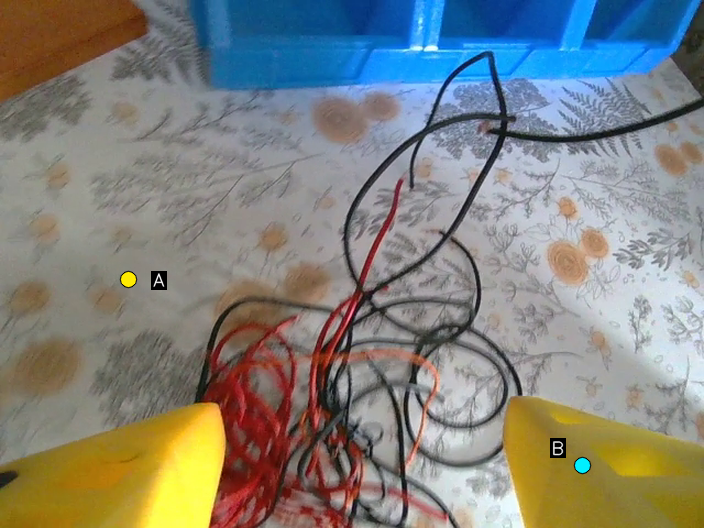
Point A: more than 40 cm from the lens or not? No
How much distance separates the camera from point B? ~6.4 cm
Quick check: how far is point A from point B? ~25.0 cm
